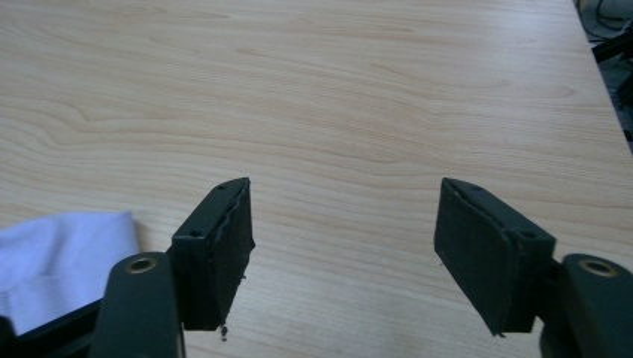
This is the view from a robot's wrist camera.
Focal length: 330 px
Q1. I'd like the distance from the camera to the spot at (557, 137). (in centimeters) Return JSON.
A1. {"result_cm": 19.2}

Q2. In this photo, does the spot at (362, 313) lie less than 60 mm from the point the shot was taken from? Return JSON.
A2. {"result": false}

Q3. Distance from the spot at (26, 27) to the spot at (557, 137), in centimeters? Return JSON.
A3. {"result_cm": 46.8}

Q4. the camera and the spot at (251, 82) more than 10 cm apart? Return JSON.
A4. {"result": true}

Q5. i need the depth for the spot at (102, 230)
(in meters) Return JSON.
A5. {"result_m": 0.168}

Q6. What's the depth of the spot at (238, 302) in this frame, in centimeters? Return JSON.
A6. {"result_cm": 14.6}

